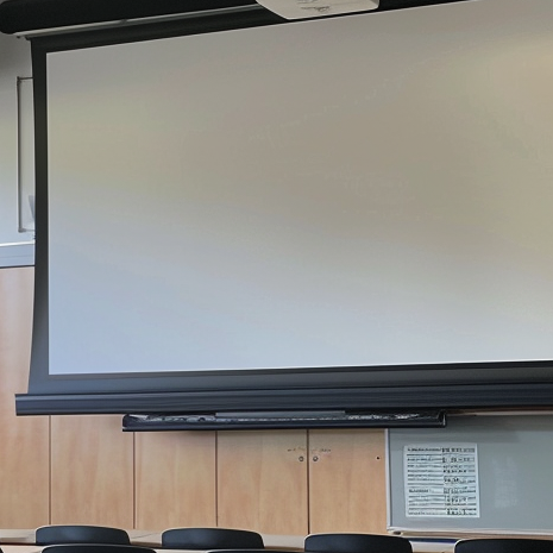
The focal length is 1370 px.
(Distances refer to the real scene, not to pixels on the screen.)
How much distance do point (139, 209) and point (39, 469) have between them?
2.00 metres

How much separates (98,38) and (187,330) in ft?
6.85

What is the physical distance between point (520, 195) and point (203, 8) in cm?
239

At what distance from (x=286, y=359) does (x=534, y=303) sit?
1.56 metres

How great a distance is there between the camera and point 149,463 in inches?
363

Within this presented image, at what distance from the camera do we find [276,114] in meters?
8.76

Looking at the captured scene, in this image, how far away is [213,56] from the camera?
29.4 ft

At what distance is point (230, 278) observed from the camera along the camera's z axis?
8761 millimetres

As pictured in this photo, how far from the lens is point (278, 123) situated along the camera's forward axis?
875 cm

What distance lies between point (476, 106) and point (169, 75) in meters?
2.06

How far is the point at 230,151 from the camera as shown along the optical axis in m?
8.85

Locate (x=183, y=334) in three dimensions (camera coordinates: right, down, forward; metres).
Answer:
(-0.60, 0.38, 8.83)

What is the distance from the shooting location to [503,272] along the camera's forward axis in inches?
320

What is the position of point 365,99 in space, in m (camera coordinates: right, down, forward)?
(0.54, -1.08, 8.56)

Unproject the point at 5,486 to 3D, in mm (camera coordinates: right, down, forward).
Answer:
(-1935, 1502, 9595)

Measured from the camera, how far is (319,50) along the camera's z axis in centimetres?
869

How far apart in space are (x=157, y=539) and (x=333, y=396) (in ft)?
5.09

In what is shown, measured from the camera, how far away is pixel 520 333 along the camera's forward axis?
805 centimetres
